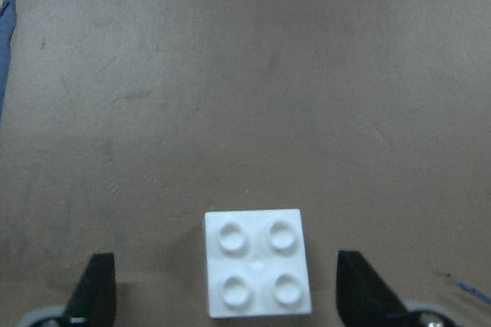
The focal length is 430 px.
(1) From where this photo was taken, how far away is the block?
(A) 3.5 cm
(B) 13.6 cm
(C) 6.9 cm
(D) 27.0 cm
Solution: B
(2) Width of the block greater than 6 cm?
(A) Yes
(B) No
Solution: B
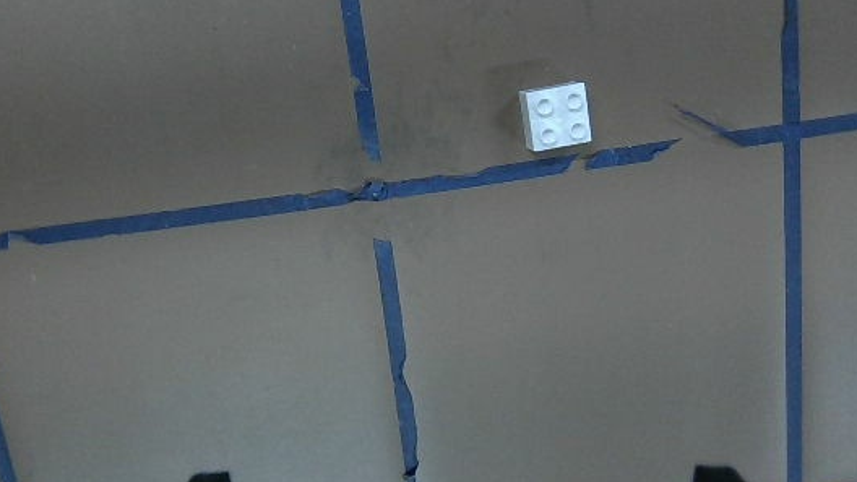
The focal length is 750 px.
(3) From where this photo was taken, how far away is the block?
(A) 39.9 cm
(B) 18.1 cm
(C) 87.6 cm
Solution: A
